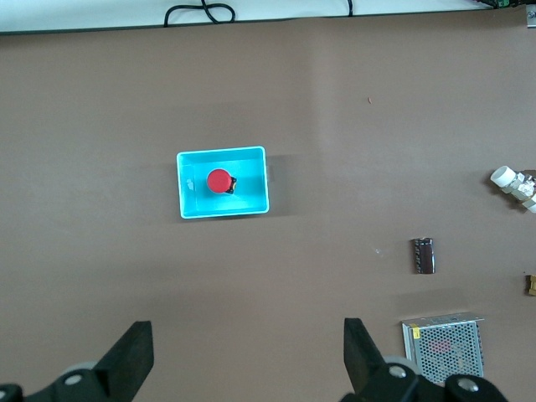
On the wrist cam picture, the red button at 219,180 is away from where the fingers aim, vertically, by 6.9 centimetres up.
Horizontally, the red button at 219,180 is offset from the gripper to the left.
